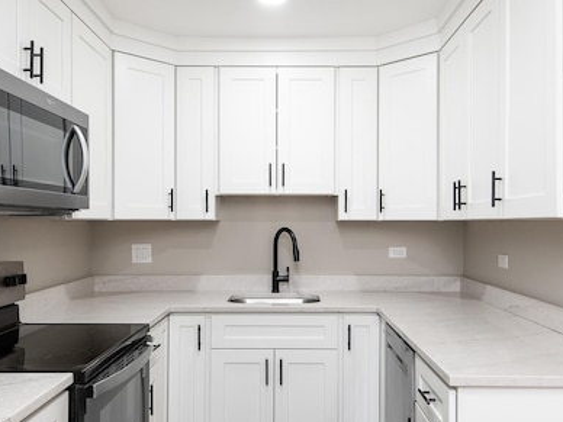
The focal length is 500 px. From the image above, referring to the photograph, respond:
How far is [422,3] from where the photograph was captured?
261 centimetres

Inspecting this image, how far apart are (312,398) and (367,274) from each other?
97cm

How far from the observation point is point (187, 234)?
3.43 metres

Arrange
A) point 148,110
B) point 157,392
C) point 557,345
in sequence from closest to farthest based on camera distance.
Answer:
point 557,345, point 157,392, point 148,110

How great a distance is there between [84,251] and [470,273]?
251cm

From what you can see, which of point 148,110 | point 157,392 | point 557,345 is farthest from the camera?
point 148,110

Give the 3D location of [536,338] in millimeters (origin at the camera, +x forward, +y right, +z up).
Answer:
(1888, 976, -490)

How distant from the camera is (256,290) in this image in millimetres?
3394

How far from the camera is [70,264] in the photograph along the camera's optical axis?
3036mm

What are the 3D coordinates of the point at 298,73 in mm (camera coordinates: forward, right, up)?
(3115, 105, 855)

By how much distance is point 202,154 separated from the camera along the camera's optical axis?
3.11 metres

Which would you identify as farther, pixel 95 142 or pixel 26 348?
pixel 95 142

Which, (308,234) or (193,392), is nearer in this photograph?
(193,392)

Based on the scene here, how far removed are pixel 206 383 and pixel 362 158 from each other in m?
1.61

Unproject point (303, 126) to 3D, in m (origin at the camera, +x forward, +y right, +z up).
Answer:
(3.12, 0.14, 0.52)

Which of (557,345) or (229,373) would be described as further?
(229,373)

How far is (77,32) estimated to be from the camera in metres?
2.39

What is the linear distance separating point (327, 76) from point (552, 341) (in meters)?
1.98

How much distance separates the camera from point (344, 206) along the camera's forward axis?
311 centimetres

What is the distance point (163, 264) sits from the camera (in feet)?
11.2

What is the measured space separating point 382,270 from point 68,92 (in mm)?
2195

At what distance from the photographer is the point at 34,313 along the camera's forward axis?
7.99 feet

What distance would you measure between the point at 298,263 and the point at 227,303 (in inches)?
27.7
